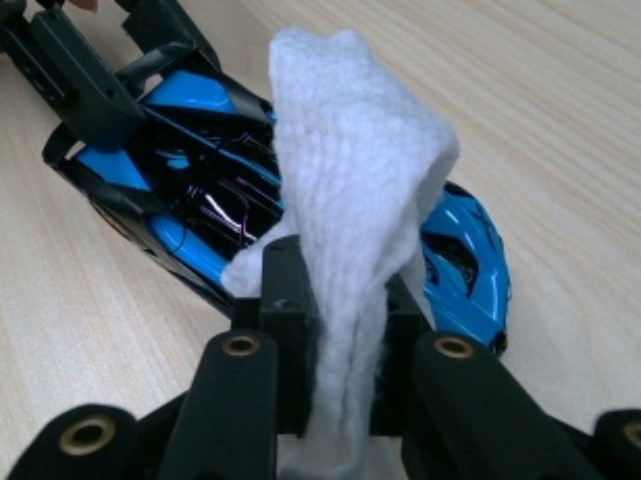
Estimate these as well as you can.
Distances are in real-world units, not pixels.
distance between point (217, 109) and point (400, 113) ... 8 cm
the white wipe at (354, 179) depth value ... 9 cm
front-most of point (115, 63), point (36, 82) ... Point (36, 82)
